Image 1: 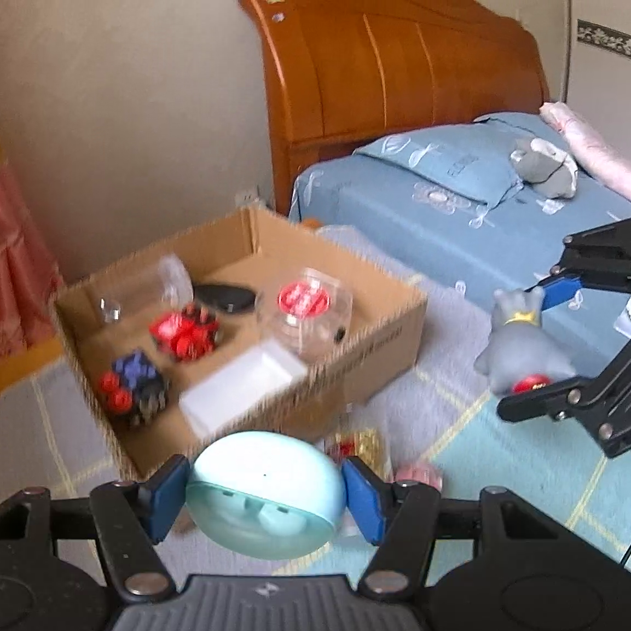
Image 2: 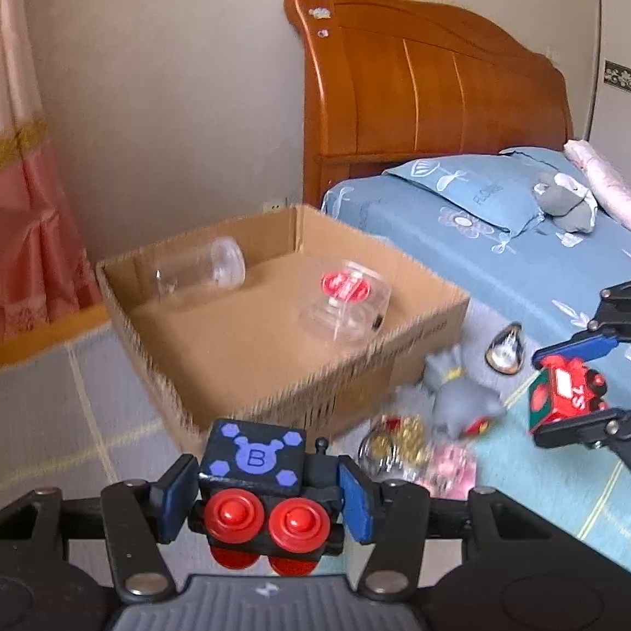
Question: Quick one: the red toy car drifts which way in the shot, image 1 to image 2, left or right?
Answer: Right

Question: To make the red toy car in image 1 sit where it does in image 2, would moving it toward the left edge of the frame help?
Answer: No

